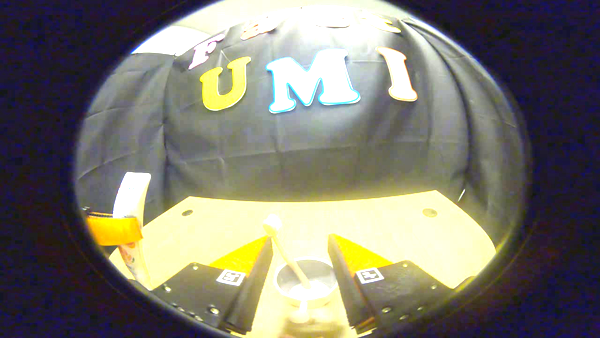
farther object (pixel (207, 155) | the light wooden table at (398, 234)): pixel (207, 155)
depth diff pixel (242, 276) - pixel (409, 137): -521 mm
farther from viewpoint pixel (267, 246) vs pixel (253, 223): pixel (253, 223)
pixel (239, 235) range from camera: 417 mm
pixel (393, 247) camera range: 309 mm
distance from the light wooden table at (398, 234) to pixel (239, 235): 467 mm
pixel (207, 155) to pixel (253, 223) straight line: 630 mm
